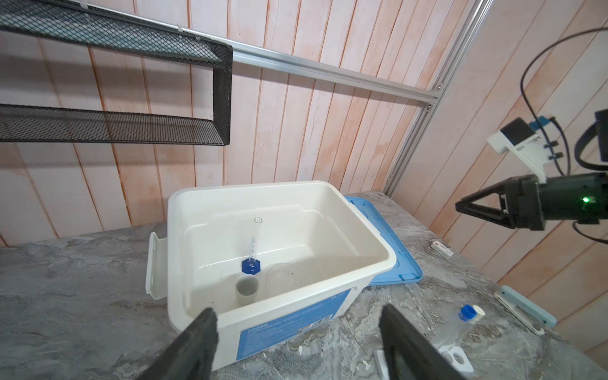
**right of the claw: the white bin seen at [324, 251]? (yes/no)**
Yes

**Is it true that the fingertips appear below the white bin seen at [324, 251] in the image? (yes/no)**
Yes.

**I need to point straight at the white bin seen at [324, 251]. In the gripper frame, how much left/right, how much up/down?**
Move 67 millimeters to the right and 249 millimeters down.

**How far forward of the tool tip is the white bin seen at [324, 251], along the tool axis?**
Something like 336 millimeters.

